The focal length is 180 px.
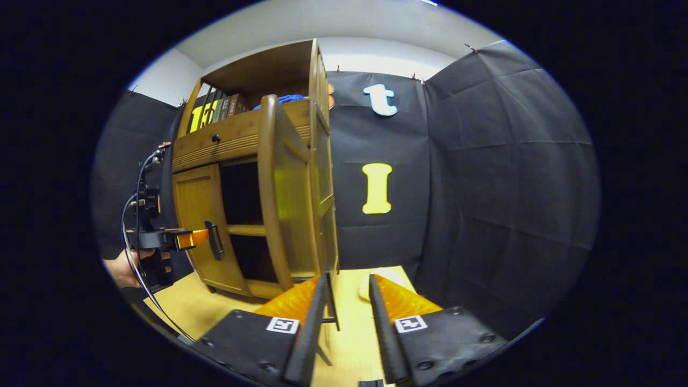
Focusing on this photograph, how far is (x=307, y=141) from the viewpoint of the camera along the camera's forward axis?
0.380 m

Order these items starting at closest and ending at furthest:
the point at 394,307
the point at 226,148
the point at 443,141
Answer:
the point at 394,307
the point at 226,148
the point at 443,141

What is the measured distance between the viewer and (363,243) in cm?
98.9

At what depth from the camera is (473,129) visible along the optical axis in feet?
1.930

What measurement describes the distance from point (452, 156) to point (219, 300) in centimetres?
138.7

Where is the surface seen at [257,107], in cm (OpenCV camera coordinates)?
(-29.8, -35.0, 45.4)

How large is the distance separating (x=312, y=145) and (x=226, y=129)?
284 mm

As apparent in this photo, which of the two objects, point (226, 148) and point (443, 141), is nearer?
point (226, 148)

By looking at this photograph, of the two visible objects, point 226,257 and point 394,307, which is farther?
point 226,257

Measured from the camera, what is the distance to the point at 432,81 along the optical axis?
79.6 cm

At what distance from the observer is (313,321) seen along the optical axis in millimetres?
68

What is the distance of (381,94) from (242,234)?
3.697ft

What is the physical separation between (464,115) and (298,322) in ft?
3.304

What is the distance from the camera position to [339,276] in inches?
28.03

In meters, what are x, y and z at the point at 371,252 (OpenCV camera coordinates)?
(0.162, 0.384, 0.999)

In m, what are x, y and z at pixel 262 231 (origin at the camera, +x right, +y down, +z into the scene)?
(-0.233, 0.107, 0.434)

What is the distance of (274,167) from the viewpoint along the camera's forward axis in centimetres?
11.9

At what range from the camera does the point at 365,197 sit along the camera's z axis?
96.0cm

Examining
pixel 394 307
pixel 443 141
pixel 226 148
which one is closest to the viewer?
pixel 394 307

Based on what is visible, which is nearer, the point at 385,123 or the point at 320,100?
the point at 320,100

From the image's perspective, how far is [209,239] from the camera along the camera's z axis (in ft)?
1.308

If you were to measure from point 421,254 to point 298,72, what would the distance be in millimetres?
1419

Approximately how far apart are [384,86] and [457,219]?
1044 millimetres
